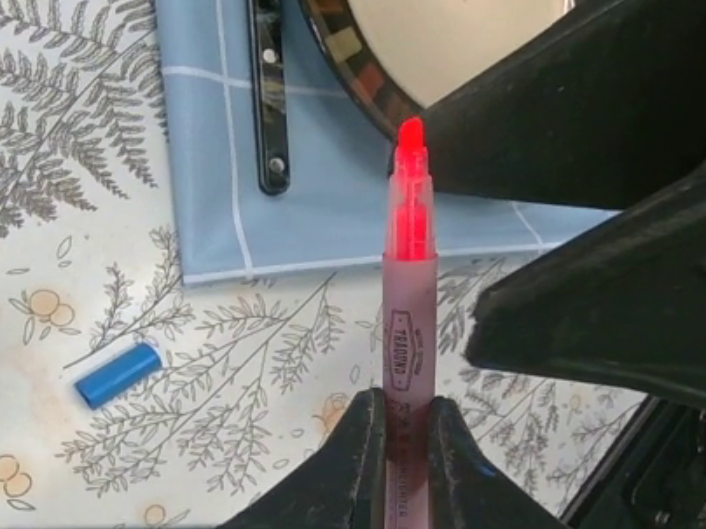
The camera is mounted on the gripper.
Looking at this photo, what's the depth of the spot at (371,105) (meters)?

Around 0.307 meters.

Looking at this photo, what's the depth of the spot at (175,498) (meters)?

Around 0.280 meters.

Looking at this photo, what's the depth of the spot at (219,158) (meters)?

Around 0.294 meters.

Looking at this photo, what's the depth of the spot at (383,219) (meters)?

Around 0.331 meters.

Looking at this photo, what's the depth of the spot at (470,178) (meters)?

Around 0.154 meters.

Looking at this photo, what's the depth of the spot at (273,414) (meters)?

Around 0.304 meters.

